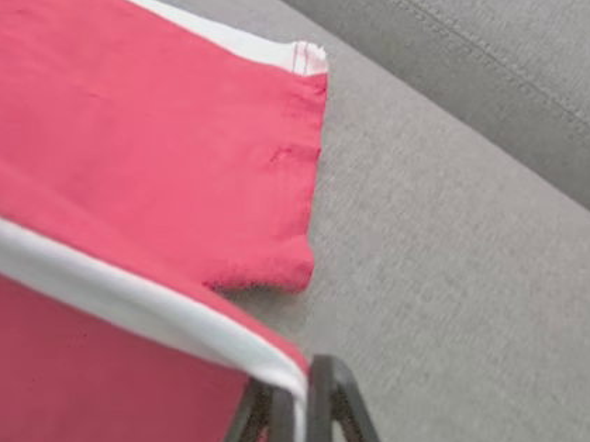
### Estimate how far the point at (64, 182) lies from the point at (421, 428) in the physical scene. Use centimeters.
16.9 centimeters

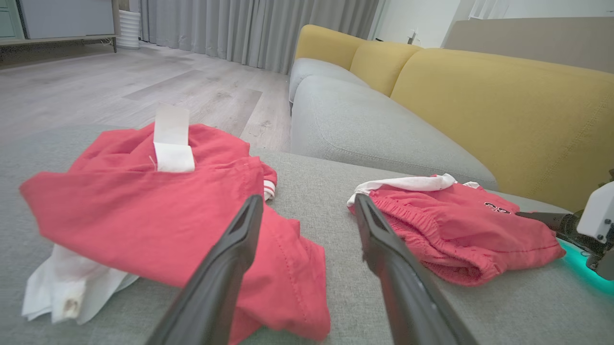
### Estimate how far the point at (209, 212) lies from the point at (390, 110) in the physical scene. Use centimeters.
90.3 centimeters

